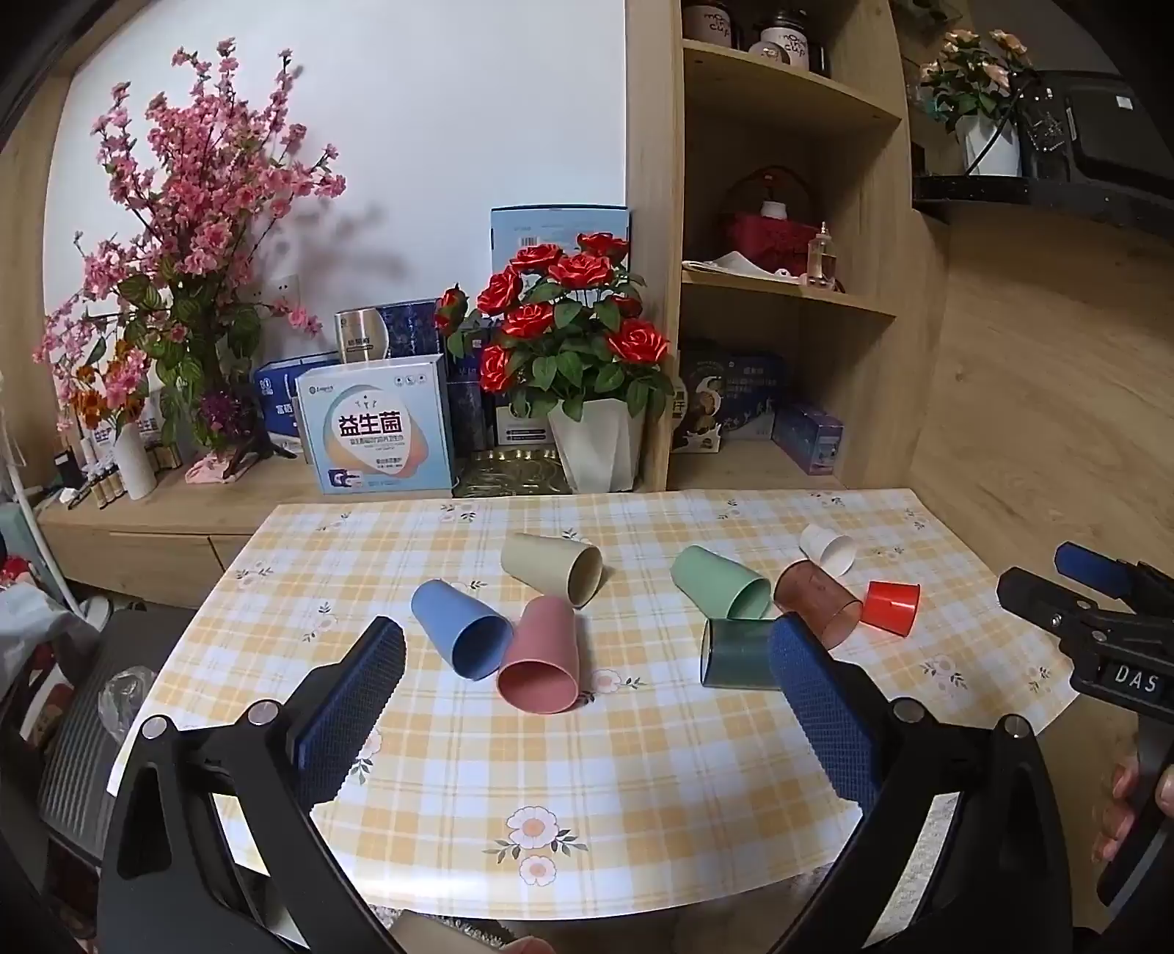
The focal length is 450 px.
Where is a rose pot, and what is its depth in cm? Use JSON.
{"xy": [601, 445], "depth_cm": 69.7}
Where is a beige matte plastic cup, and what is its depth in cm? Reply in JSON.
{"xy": [560, 568], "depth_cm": 47.1}
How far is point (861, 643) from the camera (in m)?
0.430
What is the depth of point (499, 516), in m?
0.672
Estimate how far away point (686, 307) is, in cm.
92.2
